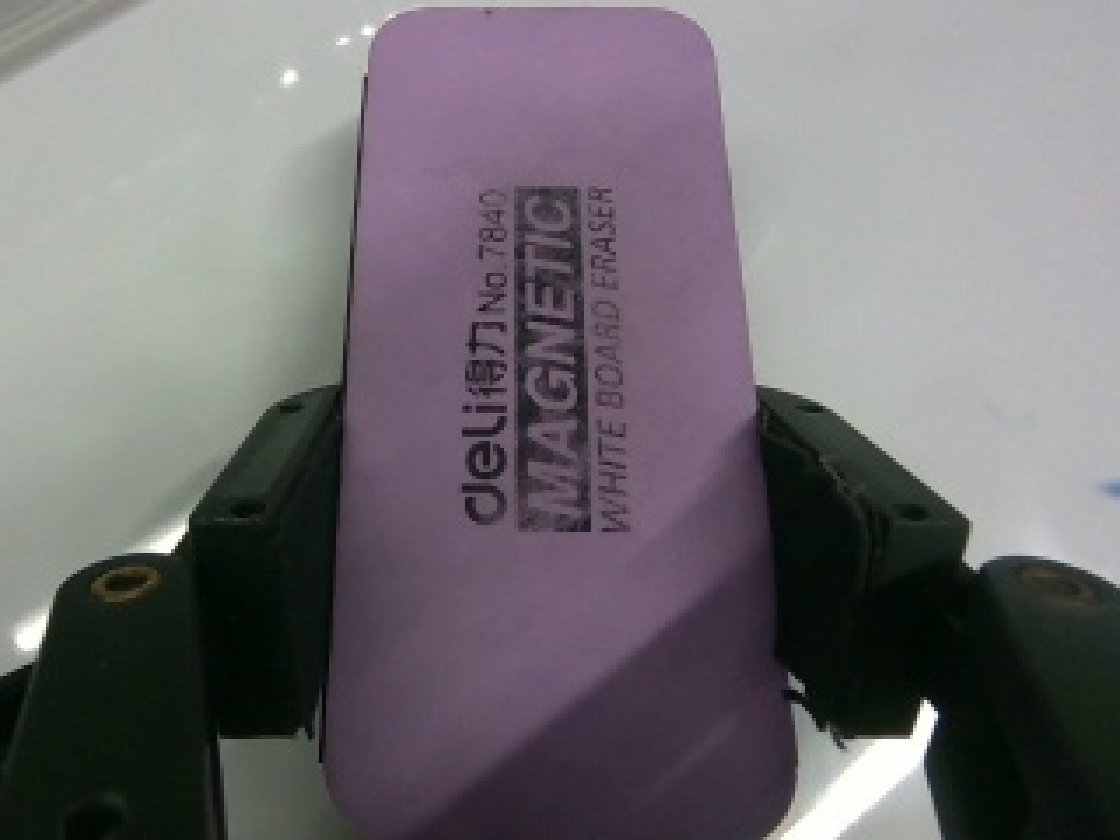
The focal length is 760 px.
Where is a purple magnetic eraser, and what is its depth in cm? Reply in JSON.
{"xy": [554, 705], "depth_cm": 7.7}
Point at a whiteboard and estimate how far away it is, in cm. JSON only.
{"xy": [33, 306], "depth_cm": 13.1}
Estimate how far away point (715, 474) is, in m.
0.083
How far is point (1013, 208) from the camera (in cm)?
13.4
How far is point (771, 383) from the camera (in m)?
0.125
